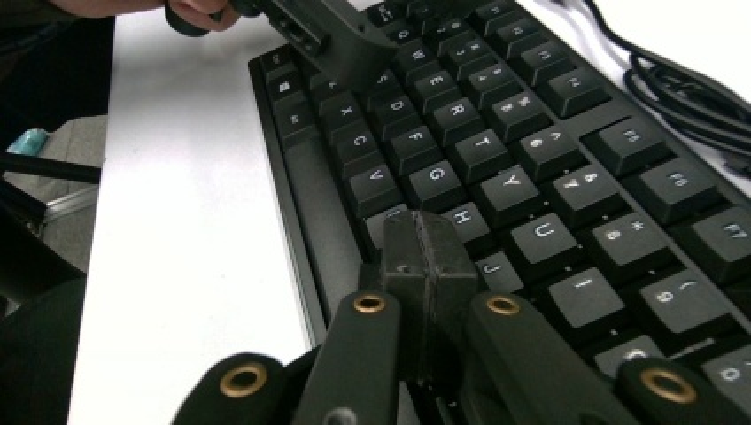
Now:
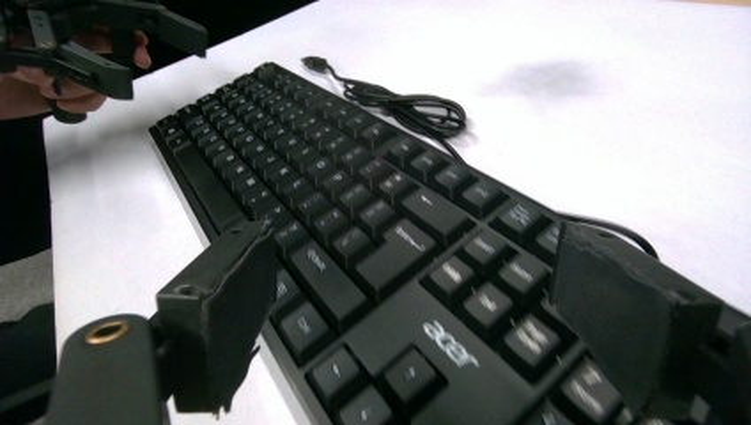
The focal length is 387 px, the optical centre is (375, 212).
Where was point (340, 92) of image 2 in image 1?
[607, 65]
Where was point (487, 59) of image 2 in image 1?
out of view
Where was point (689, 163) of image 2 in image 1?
out of view
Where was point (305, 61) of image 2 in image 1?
out of view
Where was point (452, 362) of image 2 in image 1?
out of view
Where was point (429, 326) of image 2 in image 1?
out of view
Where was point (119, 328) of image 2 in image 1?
on the gripper
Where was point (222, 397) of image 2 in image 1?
on the gripper
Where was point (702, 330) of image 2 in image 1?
on the gripper
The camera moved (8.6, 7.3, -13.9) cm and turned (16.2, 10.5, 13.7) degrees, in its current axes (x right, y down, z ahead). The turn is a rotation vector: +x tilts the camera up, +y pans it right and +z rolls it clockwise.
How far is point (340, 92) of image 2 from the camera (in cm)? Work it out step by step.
Match in image 1: (607, 65)
Lens distortion: small
Without the rotation = (607, 65) rotated by (-16.2, -10.5, -13.7) degrees = (484, 152)
Shift in x = 484 - 340 = 144 px
Pixels from centre = 484 - 375 = 109 px
Depth = (focal length · move right - pixels from centre · move ahead) / shift = (387 · 8.6 - 109 · (-13.9)) / 144 = (3328.2 - (-1515.1)) / 144 = 4843.3 / 144 = 33.6 cm
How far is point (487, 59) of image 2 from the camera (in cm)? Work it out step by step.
Match in image 1: out of view, so can't triangulate
Estimated depth ≈ 31.9 cm
